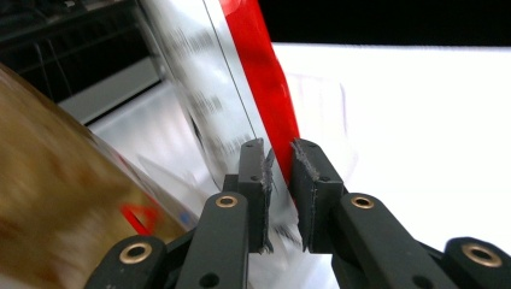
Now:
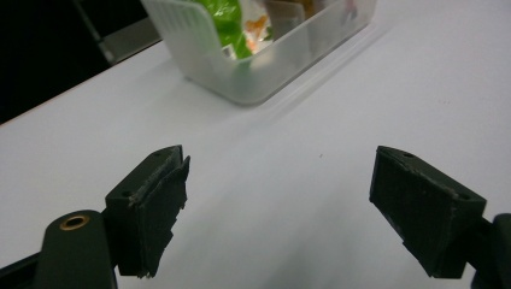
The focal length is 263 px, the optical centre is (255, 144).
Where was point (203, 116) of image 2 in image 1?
out of view
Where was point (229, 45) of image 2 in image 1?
out of view
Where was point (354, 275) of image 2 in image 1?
out of view
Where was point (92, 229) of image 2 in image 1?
on the gripper
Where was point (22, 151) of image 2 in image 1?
out of view
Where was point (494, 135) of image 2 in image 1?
out of view
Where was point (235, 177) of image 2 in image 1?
out of view
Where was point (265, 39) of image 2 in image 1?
out of view
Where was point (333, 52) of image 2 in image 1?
out of view
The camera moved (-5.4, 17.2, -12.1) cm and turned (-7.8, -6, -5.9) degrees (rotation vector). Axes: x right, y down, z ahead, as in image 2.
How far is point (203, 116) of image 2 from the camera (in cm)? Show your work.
Match in image 1: out of view, so can't triangulate
Depth by eye ≈ 24.7 cm
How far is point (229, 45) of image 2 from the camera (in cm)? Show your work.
Match in image 1: out of view, so can't triangulate
Depth by eye ≈ 22.9 cm
